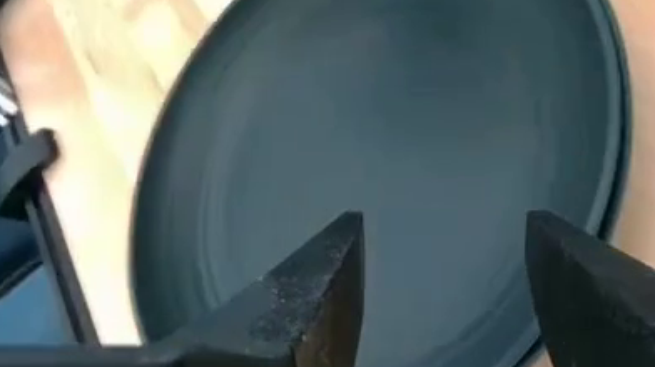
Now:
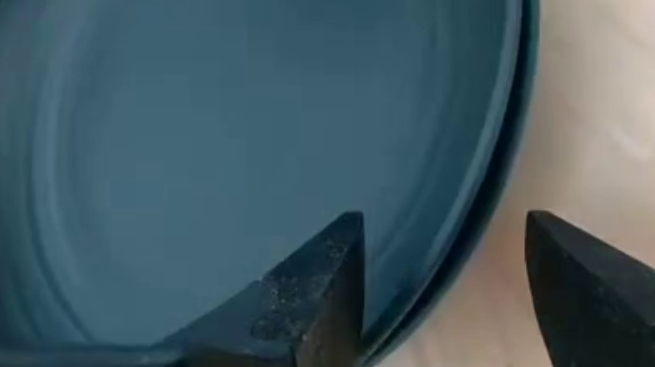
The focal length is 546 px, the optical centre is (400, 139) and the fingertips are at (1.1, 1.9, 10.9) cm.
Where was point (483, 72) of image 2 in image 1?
[588, 172]
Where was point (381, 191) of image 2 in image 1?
[488, 272]
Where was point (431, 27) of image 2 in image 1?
[543, 133]
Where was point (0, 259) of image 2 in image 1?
[177, 295]
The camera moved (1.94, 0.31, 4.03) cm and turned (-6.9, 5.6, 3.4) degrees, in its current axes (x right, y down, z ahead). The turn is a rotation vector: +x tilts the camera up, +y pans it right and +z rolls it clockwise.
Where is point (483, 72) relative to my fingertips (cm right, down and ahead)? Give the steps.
Match in image 1: (588, 172)
Lens distortion: small
With the camera's turn undone = (588, 172) rotated by (6.9, -5.6, -3.4) degrees = (530, 97)
Shift in x = 530 - 483 = 47 px
Pixels from centre = 530 - 400 = 130 px
Depth = (focal length * move right - pixels from centre * move ahead) / shift = (546 * 1.94 - 130 * 4.03) / 47 = (1059.24 - 523.9) / 47 = 535.34 / 47 = 11.4 cm
Right of the camera = (x - centre x) * depth / focal length = (483 - 400) * 11.4 / 546 = 1.7 cm
Down from the camera = (y - centre y) * depth / focal length = (72 - 139) * 11.4 / 546 = -1.4 cm
From the fingertips = (right, down, depth) - fingertips = (1.7, -1.4, 11.4) - (1.1, 1.9, 10.9) = (0.6, -3.3, 0.5) cm
Between the fingers? no
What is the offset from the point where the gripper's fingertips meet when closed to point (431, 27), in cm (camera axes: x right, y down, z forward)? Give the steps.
Match in image 1: (543, 133)
Lens distortion: small
With the camera's turn undone = (543, 133) rotated by (6.9, -5.6, -3.4) degrees = (486, 61)
Shift in x = 486 - 431 = 55 px
Pixels from centre = 486 - 400 = 86 px
Depth = (focal length * move right - pixels from centre * move ahead) / shift = (546 * 1.94 - 86 * 4.03) / 55 = (1059.24 - 346.58) / 55 = 712.66 / 55 = 13.0 cm
Right of the camera = (x - centre x) * depth / focal length = (431 - 400) * 13.0 / 546 = 0.7 cm
Down from the camera = (y - centre y) * depth / focal length = (27 - 139) * 13.0 / 546 = -2.7 cm
From the fingertips = (right, down, depth) - fingertips = (0.7, -2.7, 13.0) - (1.1, 1.9, 10.9) = (-0.4, -4.6, 2.1) cm
Between the fingers? no
